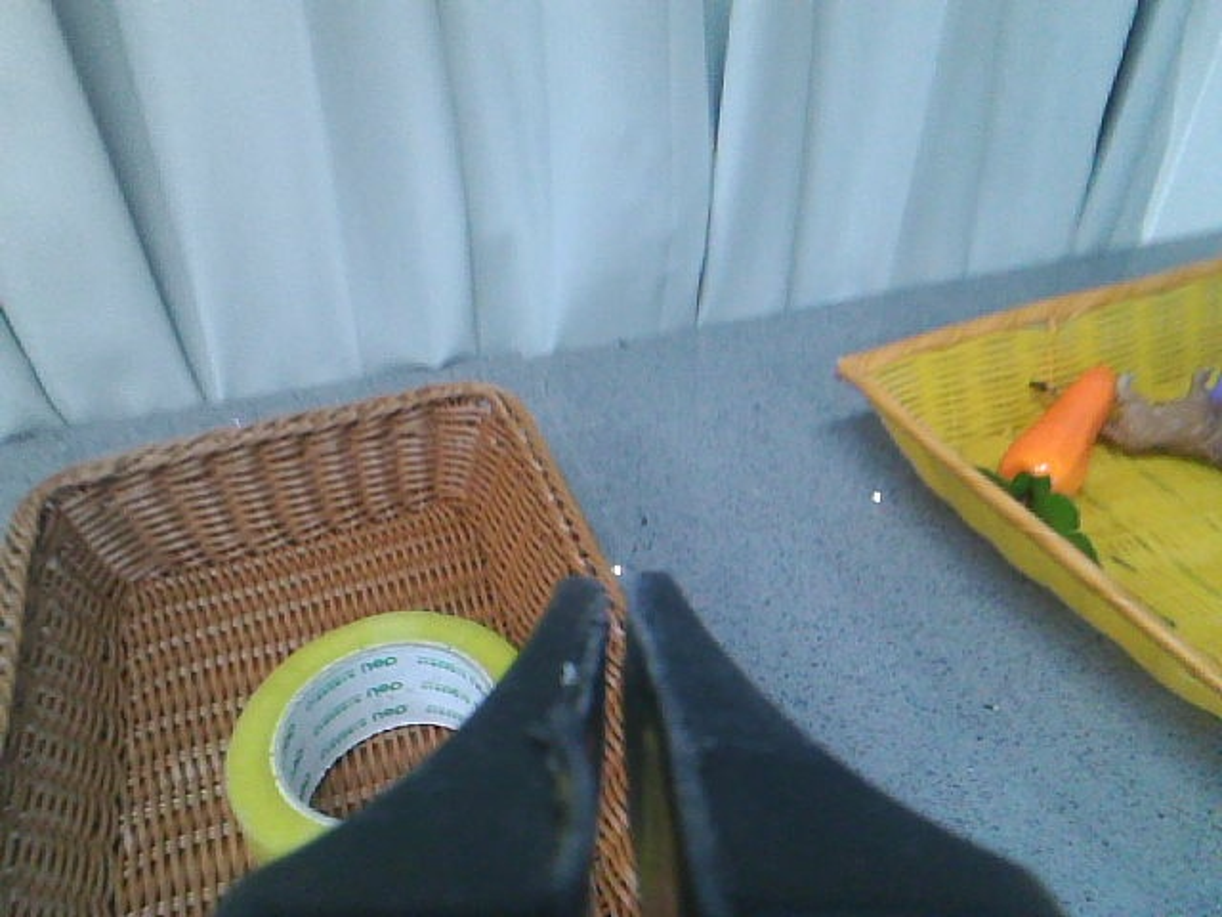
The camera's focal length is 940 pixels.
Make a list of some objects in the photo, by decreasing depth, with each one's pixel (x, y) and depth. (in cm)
1. yellow basket: [951, 398], 55.5 cm
2. brown ginger root: [1190, 426], 54.1 cm
3. white curtain: [222, 199], 53.0 cm
4. orange toy carrot: [1056, 447], 50.4 cm
5. brown wicker basket: [146, 593], 45.7 cm
6. yellow-green tape roll: [363, 679], 37.1 cm

